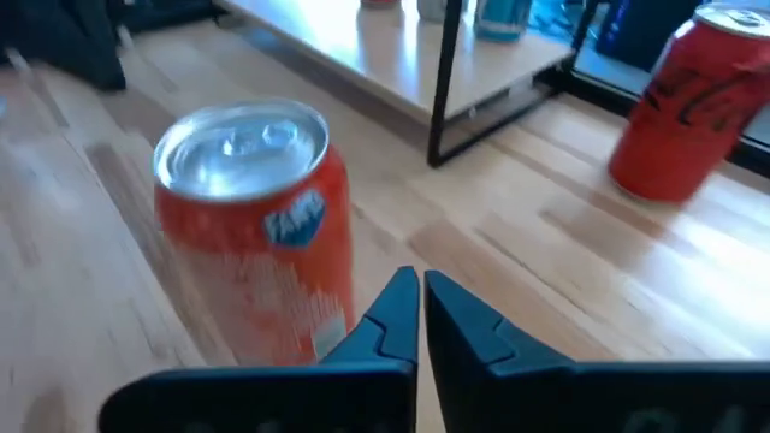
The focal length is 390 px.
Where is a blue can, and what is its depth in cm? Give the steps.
Location: (498, 22)
Edges: (475, 21), (527, 21)
Size in the image = 527 − 475 = 52 px
True size ≈ 4.9 cm
Depth = focal length × true size ÷ size in the image = 390 × 4.9 ÷ 52 = 36.8 cm
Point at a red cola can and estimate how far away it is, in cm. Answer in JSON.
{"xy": [706, 92], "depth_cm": 22.9}
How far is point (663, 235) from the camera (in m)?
0.273
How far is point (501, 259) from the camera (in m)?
0.253
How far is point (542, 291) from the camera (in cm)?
23.7
